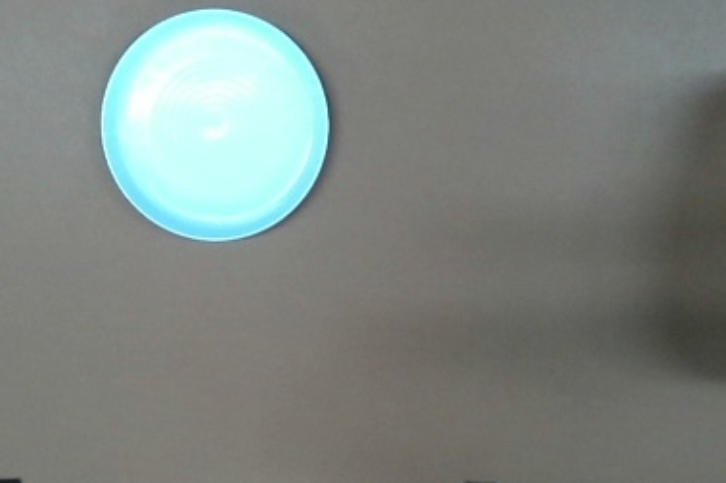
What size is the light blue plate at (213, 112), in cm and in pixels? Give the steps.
Physical size ~ 18.5 cm
Edge pixels: (215, 10), (215, 240)
Size in pixels = 240 - 10 = 230 px
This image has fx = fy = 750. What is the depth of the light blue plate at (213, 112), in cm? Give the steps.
Distance = focal length * physical size / size in pixels = 750 * 18.5 / 230 = 60.3 cm
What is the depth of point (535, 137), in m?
0.606
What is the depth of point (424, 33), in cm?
59.9
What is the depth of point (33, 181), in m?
0.633
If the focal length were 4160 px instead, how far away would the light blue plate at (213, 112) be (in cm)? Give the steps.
Distance = focal length * physical size / size in pixels = 4160 * 18.5 / 230 = 334.6 cm
